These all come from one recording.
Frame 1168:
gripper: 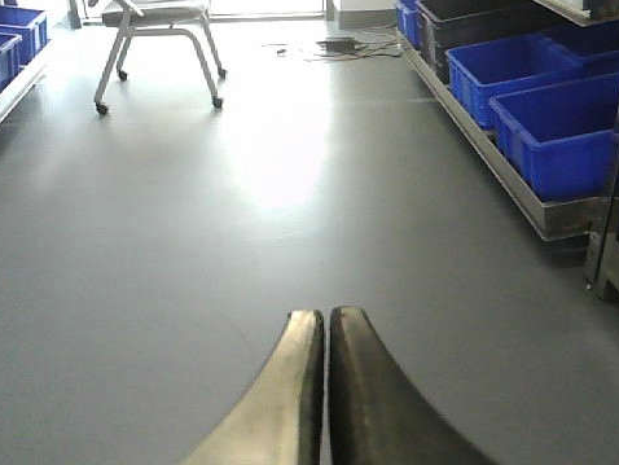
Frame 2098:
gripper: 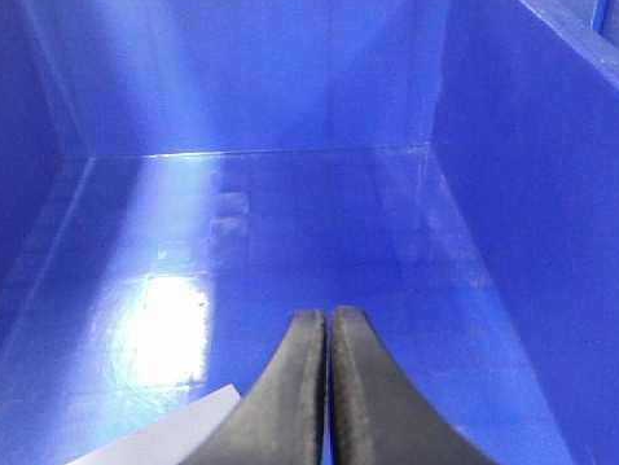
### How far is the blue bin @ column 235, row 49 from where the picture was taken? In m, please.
about 0.49 metres

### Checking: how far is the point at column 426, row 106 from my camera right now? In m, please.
about 0.52 metres

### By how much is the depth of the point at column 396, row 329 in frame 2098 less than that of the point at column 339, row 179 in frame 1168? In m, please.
1.87 metres

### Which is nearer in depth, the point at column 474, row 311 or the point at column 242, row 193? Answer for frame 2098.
the point at column 474, row 311

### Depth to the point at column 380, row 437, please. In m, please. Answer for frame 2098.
about 0.08 metres

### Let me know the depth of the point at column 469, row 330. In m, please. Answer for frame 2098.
about 0.37 metres

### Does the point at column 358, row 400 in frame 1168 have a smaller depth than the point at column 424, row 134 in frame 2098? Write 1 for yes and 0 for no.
1

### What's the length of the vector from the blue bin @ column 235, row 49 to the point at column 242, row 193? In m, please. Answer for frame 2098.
about 0.11 metres

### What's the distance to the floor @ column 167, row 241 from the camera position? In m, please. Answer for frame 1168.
about 1.93 metres

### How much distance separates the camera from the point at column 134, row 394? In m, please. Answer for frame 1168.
about 1.41 metres

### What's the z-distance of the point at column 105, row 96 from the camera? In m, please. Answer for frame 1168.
about 3.08 metres

